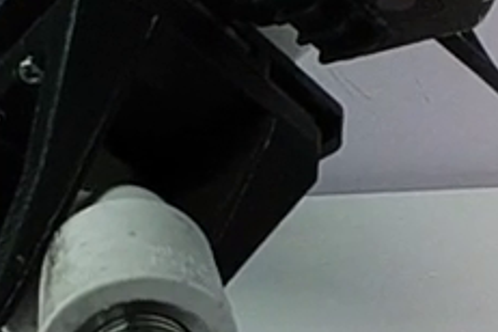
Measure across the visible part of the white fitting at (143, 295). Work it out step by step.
Actual size ≈ 3.3 cm
Edge pixels: (39, 309), (223, 286)
Size in the image = √((223 - 39)² + (309 - 286)²) = 185 px
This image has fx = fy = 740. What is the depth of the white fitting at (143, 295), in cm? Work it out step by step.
Depth = focal length × actual size / size in the image = 740 × 3.3 / 185 = 13.2 cm
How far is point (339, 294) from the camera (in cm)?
61.1
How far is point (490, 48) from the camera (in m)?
0.666
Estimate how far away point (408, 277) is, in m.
0.622
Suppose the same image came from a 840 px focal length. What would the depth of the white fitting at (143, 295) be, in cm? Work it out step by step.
Depth = focal length × actual size / size in the image = 840 × 3.3 / 185 = 15.0 cm
